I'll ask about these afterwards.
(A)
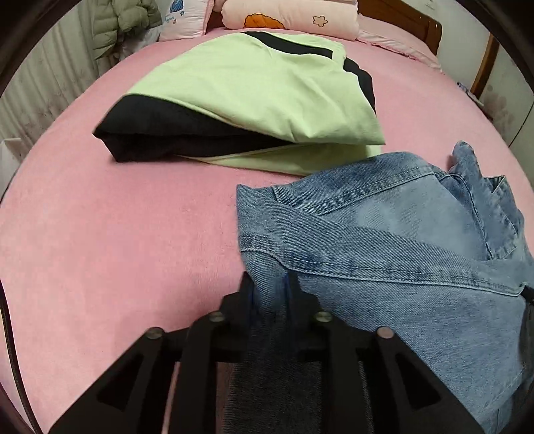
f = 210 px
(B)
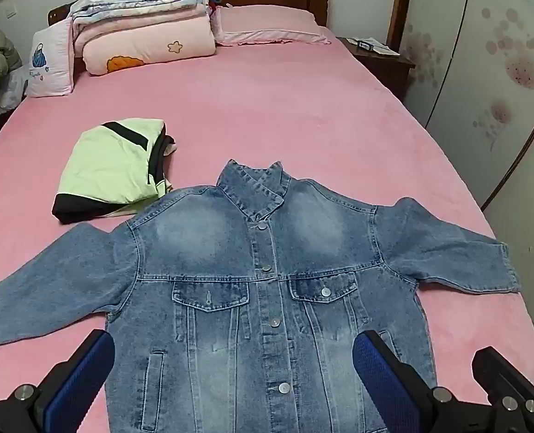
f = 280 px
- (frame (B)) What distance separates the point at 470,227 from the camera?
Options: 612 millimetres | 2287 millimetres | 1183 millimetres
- 612 millimetres
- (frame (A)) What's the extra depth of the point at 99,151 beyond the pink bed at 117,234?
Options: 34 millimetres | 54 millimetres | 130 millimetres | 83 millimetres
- 54 millimetres
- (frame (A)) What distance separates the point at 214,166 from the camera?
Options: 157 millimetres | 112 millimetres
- 157 millimetres
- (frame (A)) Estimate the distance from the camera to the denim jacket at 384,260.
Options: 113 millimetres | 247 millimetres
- 113 millimetres
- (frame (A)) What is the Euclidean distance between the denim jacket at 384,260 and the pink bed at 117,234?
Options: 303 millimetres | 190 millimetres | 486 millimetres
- 190 millimetres
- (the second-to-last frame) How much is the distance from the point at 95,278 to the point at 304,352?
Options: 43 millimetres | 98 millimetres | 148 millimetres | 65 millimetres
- 148 millimetres
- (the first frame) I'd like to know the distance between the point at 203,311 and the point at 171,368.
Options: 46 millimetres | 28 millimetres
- 46 millimetres
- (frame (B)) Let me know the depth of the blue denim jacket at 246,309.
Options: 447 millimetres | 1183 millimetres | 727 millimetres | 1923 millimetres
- 447 millimetres
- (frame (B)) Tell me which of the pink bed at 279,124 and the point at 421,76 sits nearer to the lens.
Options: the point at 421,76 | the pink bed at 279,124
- the pink bed at 279,124
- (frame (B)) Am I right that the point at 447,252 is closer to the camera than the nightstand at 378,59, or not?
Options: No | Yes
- Yes
